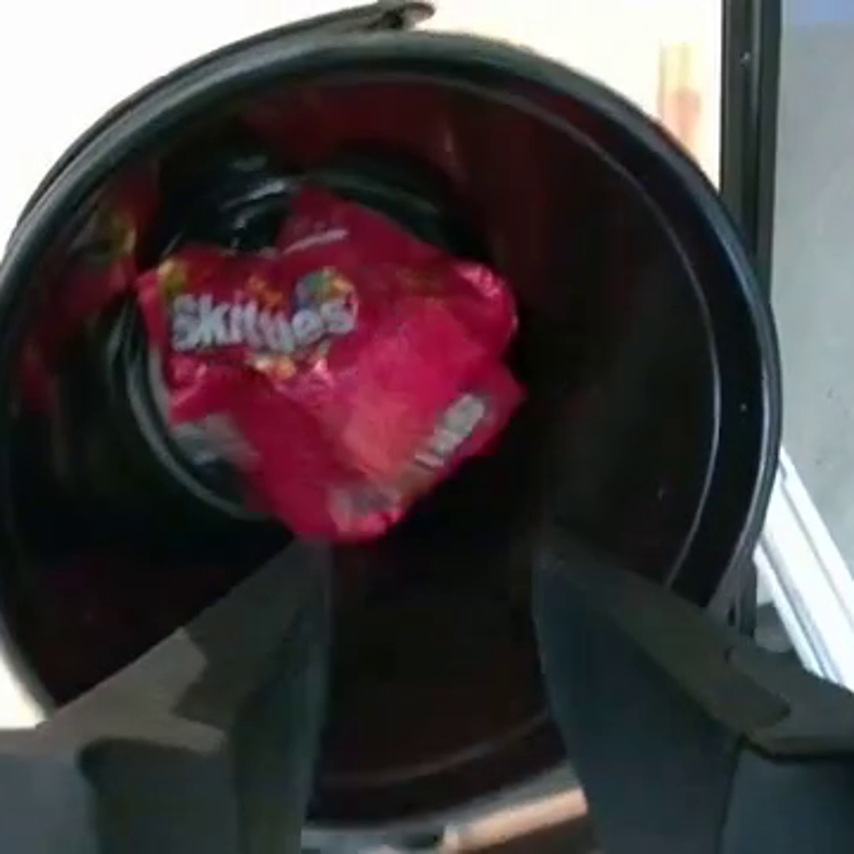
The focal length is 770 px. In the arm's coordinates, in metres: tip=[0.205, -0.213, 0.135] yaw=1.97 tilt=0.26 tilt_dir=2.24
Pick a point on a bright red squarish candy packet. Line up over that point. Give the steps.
Bright red squarish candy packet: at (328, 335)
Spot straight below the gripper: (308, 404)
Gap right in the image: about 0.006 m
Gap up in the image: about 0.018 m
Image right, in the arm's axes = (cos(yaw), sin(yaw)) = (cos(1.97), sin(1.97)) = (-0.389, 0.921)
Image up, in the arm's axes = (-sin(yaw), cos(yaw)) = (-0.921, -0.389)
Move = gap right * image right + gap up * image up = 0.006 * (-0.389, 0.921) + 0.018 * (-0.921, -0.389) = (-0.019, -0.001) m
New position = tip + move = (0.205, -0.213) + (-0.019, -0.001) = (0.186, -0.214) m
Length of the move = sqrt((-0.019)^2 + (-0.001)^2) = 0.019 m
Lined up before moving (within 0.02 m)? 0.019 < 0.02, so yes
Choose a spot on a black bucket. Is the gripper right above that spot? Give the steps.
Black bucket: at (276, 96)
Spot straight below the gripper: (308, 404)
Gap right in the image: about -0.017 m
Gap up in the image: about 0.066 m
Image right, in the arm's axes = (cos(yaw), sin(yaw)) = (cos(1.97), sin(1.97)) = (-0.389, 0.921)
Image up, in the arm's axes = (-sin(yaw), cos(yaw)) = (-0.921, -0.389)
Move = gap right * image right + gap up * image up = -0.017 * (-0.389, 0.921) + 0.066 * (-0.921, -0.389) = (-0.054, -0.041) m
New position = tip + move = (0.205, -0.213) + (-0.054, -0.041) = (0.151, -0.254) m
Length of the move = sqrt((-0.054)^2 + (-0.041)^2) = 0.068 m
Lined up (within 0.02 m)? 0.068 >= 0.02, so no
